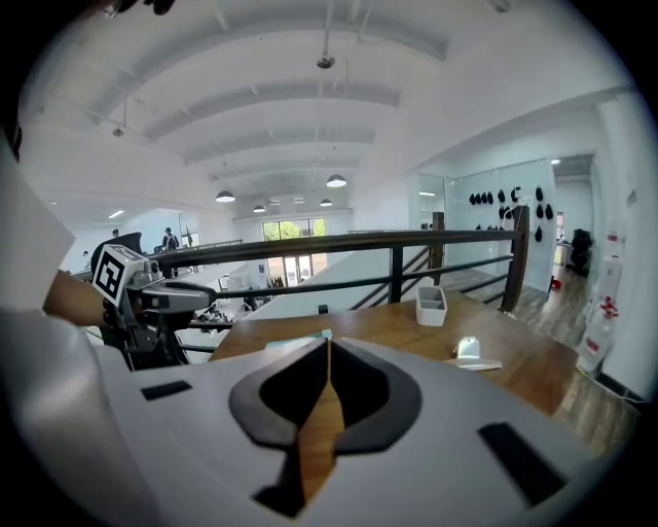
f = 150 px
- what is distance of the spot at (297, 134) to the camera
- 3.33 m
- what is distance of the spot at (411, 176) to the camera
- 3.01 m
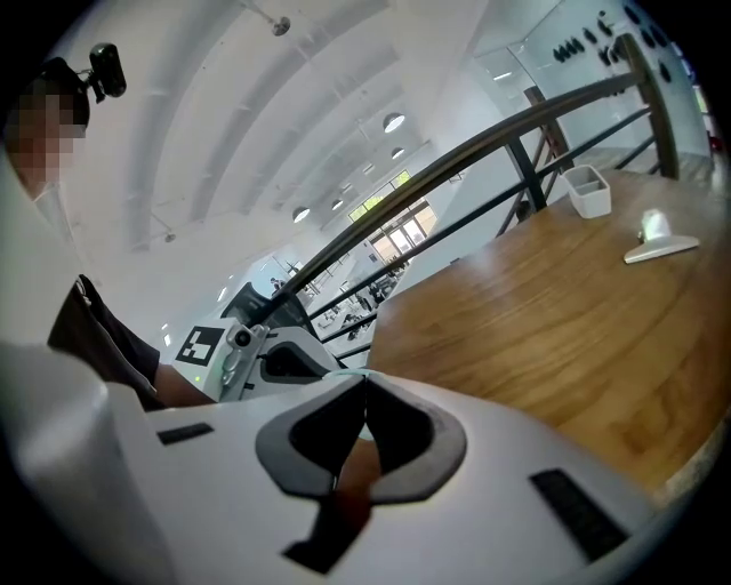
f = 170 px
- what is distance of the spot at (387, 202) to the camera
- 0.58 m
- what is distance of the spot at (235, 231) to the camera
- 3.99 m
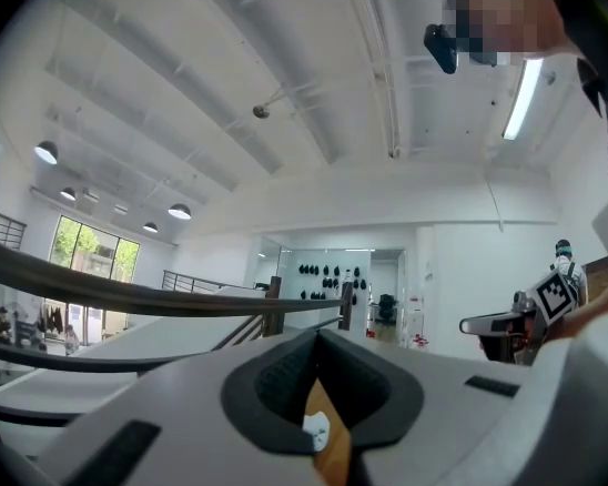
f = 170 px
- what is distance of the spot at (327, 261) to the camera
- 4.65 m
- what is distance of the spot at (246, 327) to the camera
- 2.46 m
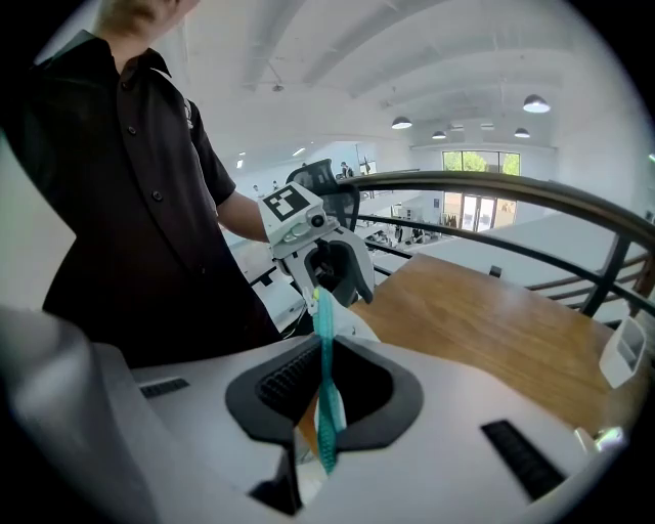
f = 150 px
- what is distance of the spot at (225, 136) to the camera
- 2.69 m
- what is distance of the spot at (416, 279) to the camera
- 0.43 m
